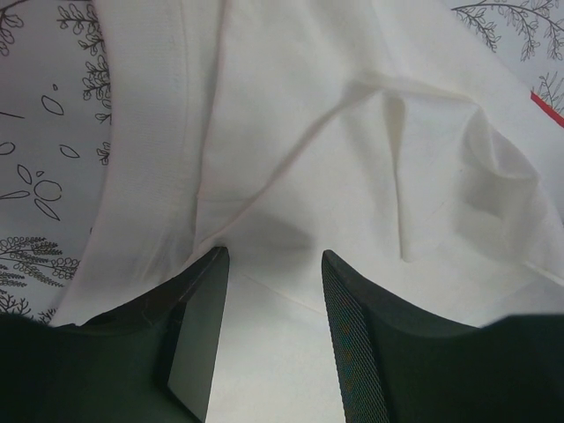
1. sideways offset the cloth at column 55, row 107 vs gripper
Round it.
About 7 cm left.
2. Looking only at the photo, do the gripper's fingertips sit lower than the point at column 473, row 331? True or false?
False.
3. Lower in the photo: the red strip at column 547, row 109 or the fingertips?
The fingertips are lower in the photo.
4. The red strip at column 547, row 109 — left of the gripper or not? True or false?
False.
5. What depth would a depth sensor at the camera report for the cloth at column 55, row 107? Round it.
The cloth at column 55, row 107 sits about 11 cm away.
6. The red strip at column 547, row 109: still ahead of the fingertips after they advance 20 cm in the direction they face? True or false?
False.
